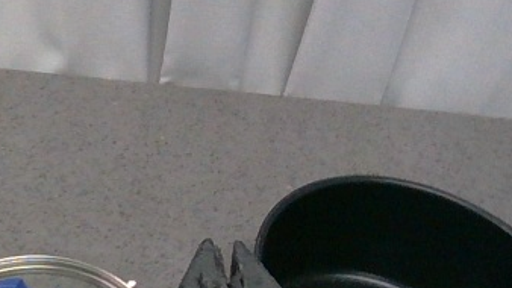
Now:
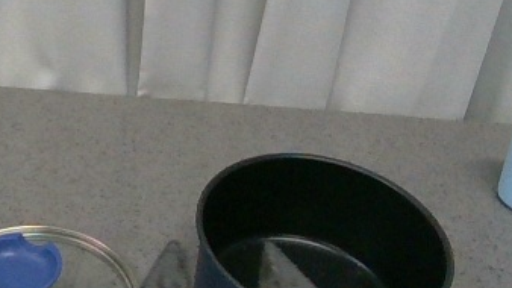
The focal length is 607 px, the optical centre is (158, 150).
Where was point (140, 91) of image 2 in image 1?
[163, 78]
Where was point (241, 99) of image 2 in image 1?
[282, 89]
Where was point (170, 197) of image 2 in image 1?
[204, 216]
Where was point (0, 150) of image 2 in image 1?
out of view
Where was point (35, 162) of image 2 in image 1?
[39, 167]
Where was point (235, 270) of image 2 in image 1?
out of view
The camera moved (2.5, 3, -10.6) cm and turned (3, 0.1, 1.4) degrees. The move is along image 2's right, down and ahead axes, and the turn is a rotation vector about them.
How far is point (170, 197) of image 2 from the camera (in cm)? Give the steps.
Match in image 1: (204, 216)
Lens distortion: small
Without the rotation = (204, 216) rotated by (-3, -0.1, -1.4) degrees = (205, 247)
Disparity in y = 247 − 197 = 50 px
Pixels from centre = 247 − 150 = 97 px
Depth = (focal length × move down − pixels from centre × move ahead) / disparity = (607 × 3 − 97 × (-10.6)) / 50 = (1821 − (-1028.2)) / 50 = 2849.2 / 50 = 57.0 cm
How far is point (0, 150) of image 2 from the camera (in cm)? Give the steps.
Match in image 1: out of view, so can't triangulate
Depth ≈ 61.0 cm
